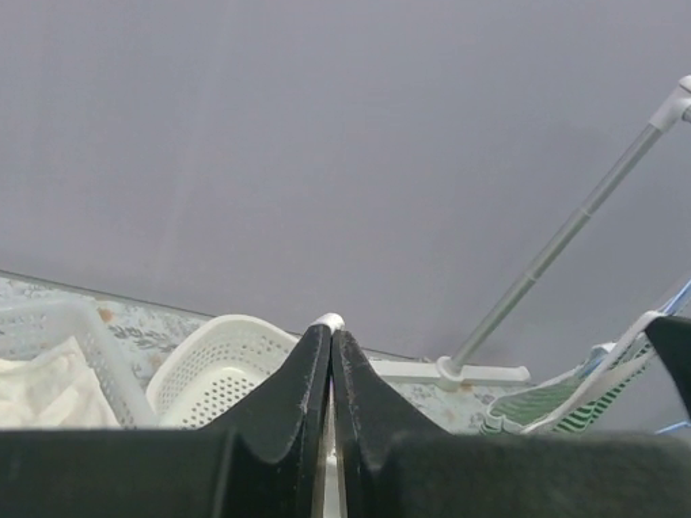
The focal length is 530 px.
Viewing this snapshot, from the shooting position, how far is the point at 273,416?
0.083 meters

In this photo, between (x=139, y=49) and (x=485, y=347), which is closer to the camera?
(x=139, y=49)

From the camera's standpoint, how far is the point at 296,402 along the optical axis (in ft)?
0.296

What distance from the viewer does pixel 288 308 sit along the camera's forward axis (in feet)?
2.837

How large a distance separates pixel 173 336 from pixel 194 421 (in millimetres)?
146

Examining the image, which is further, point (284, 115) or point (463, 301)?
point (463, 301)

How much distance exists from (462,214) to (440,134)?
0.138 metres

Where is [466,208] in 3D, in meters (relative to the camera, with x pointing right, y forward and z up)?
(0.177, 0.788, 0.074)

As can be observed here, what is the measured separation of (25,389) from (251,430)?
0.593 metres

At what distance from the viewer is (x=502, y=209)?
2.619 feet

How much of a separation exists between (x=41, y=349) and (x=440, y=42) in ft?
1.929

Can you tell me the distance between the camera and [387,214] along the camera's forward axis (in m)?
0.779

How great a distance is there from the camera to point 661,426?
86.2 centimetres

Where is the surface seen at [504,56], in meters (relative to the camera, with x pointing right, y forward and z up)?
(0.194, 0.660, 0.248)

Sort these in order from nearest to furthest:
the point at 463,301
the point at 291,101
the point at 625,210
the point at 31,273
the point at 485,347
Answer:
the point at 291,101 < the point at 31,273 < the point at 625,210 < the point at 463,301 < the point at 485,347

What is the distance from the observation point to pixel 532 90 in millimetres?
690

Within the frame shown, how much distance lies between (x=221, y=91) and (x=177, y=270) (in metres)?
0.284

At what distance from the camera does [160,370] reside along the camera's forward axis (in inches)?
23.81

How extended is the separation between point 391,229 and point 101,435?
0.769 m

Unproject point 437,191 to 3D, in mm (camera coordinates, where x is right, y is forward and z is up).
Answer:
(131, 765, 95)

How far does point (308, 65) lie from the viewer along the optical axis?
63.6cm

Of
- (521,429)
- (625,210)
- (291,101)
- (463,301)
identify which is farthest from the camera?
(463,301)

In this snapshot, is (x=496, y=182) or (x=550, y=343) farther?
(x=550, y=343)
